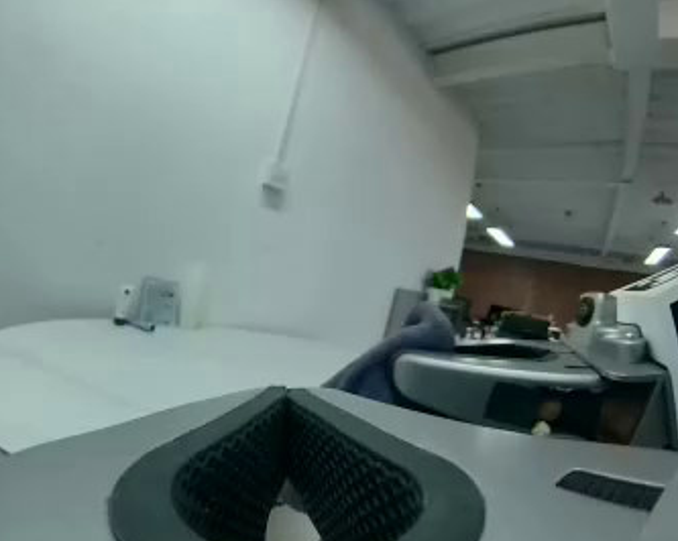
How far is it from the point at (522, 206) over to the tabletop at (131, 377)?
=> roughly 465.8 cm
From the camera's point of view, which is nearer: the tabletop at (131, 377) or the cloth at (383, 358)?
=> the cloth
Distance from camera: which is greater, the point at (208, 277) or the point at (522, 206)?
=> the point at (522, 206)
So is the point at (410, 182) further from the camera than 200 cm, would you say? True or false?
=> false
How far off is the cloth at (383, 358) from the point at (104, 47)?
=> roughly 100.6 cm
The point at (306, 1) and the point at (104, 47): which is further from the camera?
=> the point at (306, 1)
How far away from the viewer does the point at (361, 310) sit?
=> roughly 161.2 cm
